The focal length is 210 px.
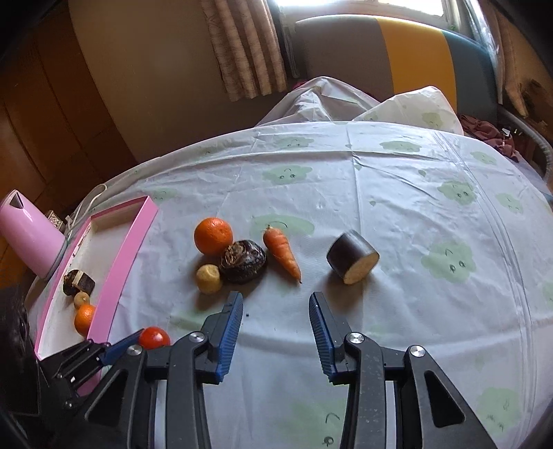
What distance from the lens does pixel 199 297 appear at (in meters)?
0.184

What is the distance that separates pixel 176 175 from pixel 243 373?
353mm

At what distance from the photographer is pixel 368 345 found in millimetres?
74

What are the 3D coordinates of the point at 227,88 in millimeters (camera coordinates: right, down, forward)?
(-234, -758, 836)

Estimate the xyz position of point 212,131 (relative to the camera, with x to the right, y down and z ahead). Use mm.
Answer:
(-407, -707, 1199)

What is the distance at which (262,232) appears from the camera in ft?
0.721

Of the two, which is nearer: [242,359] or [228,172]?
[242,359]

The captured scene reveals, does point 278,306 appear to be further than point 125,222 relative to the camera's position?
No

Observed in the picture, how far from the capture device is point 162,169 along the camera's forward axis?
389mm

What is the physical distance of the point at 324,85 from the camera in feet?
1.795

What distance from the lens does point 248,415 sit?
0.109 meters

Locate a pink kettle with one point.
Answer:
(30, 238)

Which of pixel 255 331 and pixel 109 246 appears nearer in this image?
pixel 255 331

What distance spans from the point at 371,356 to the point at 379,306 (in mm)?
88

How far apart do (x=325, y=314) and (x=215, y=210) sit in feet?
0.675

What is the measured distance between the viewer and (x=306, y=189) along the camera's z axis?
0.247 m

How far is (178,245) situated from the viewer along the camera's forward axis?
0.779ft

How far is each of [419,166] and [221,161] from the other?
314 mm
